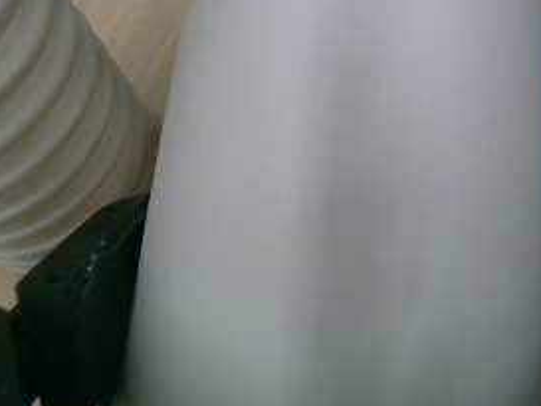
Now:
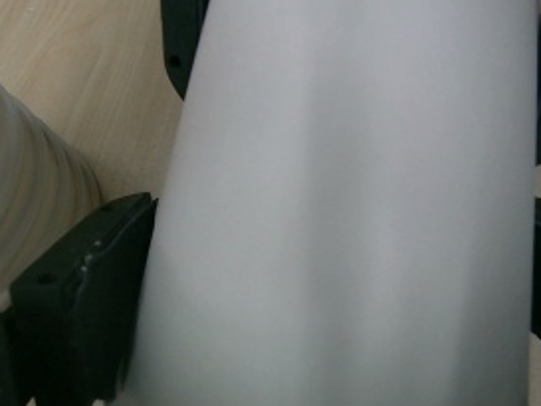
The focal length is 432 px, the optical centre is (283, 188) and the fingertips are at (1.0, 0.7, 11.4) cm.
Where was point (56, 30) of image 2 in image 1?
[135, 2]
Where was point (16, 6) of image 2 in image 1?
out of view
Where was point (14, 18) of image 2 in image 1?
out of view
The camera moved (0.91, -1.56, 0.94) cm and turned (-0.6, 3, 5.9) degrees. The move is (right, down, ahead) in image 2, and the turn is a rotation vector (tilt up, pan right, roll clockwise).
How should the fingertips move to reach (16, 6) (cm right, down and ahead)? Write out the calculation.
In image 1: out of view, so can't triangulate
Depth by eye ≈ 22.5 cm
Right of the camera ≈ -14.1 cm
Down from the camera ≈ -9.6 cm
Offset = (right, down, depth) - fingertips = (-14.1, -9.6, 22.5) - (1.0, 0.7, 11.4) = (-15.1, -10.3, 11.1) cm
Would the fingertips close on that exact spot? no
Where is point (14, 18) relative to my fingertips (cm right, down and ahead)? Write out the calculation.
In image 1: out of view, so can't triangulate
Depth by eye ≈ 22.1 cm
Right of the camera ≈ -13.9 cm
Down from the camera ≈ -8.8 cm
Offset = (right, down, depth) - fingertips = (-13.9, -8.8, 22.1) - (1.0, 0.7, 11.4) = (-14.9, -9.5, 10.7) cm
Would the fingertips close on that exact spot? no
